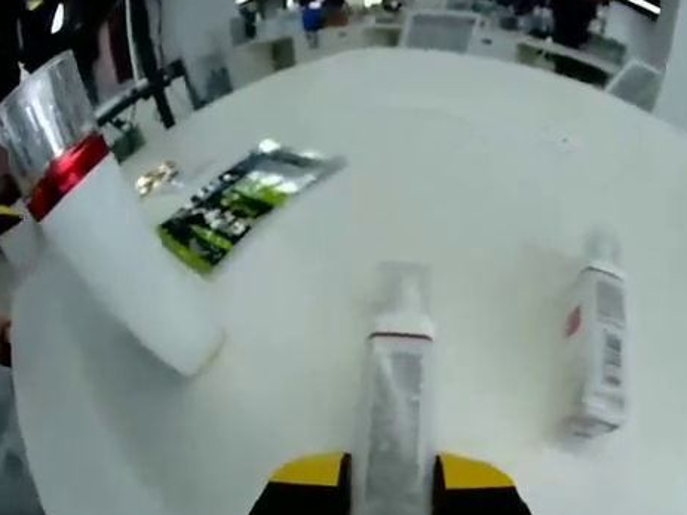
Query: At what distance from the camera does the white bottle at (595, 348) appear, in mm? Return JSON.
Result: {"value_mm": 99}
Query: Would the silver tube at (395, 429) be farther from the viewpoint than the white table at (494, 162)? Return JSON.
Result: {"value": false}
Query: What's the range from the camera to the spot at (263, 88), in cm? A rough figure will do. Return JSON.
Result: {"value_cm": 62}
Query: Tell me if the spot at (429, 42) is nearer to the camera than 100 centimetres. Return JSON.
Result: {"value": false}
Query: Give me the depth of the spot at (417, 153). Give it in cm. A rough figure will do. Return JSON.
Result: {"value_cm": 28}
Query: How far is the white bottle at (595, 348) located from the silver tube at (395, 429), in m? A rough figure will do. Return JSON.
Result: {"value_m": 0.09}
